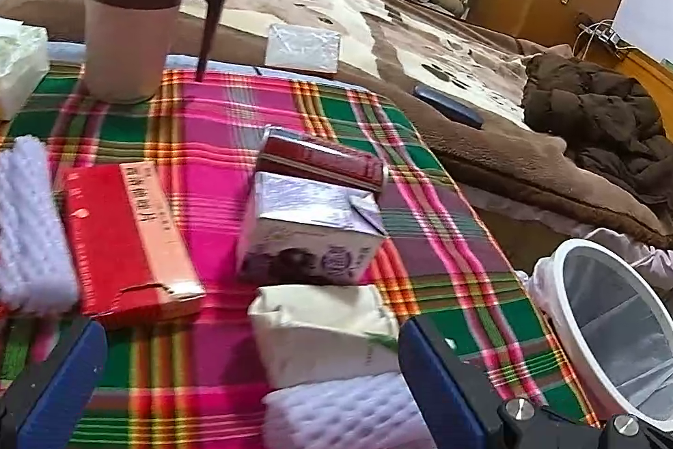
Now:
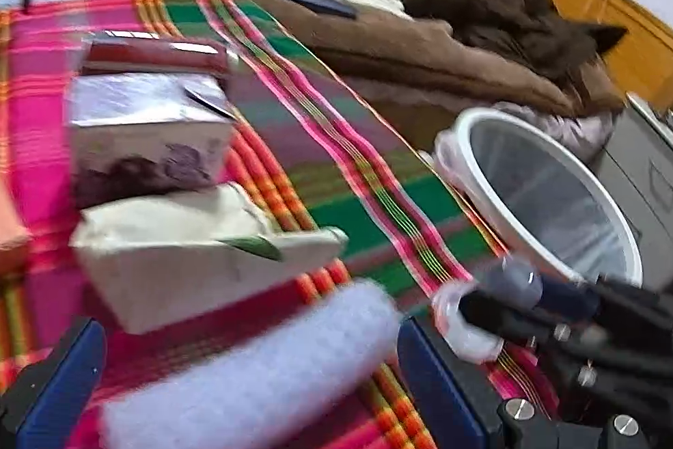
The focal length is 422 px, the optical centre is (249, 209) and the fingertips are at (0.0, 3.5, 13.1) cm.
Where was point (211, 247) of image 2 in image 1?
[354, 336]
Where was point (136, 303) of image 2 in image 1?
[289, 367]
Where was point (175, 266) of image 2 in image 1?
[324, 345]
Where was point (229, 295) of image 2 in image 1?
[359, 375]
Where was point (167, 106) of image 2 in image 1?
[336, 214]
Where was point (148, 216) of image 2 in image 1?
[307, 301]
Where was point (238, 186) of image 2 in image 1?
[374, 287]
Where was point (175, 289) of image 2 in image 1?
[320, 362]
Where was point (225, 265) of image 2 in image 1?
[361, 351]
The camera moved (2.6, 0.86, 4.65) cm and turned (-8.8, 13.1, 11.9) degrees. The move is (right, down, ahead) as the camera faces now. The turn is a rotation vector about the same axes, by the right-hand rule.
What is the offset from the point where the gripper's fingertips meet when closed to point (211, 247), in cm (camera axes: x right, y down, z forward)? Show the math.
Same point in image 1: (354, 336)
Lens distortion: too large to triangulate
Estimated depth ≈ 13.3 cm
Right of the camera = (x - centre x) × depth / focal length = (211 - 249) × 13.3 / 422 = -1.2 cm
Down from the camera = (y - centre y) × depth / focal length = (247 - 209) × 13.3 / 422 = 1.2 cm
Offset = (right, down, depth) - fingertips = (-1.2, 1.2, 13.3) - (0.0, 3.5, 13.1) = (-1.2, -2.3, 0.2) cm
Between the fingers? no
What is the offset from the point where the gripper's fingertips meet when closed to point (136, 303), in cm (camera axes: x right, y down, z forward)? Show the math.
Same point in image 1: (289, 367)
Lens distortion: too large to triangulate
Estimated depth ≈ 13.4 cm
Right of the camera ≈ -3.7 cm
Down from the camera ≈ 3.1 cm
Offset = (right, down, depth) - fingertips = (-3.7, 3.1, 13.4) - (0.0, 3.5, 13.1) = (-3.7, -0.4, 0.3) cm
Between the fingers? maybe
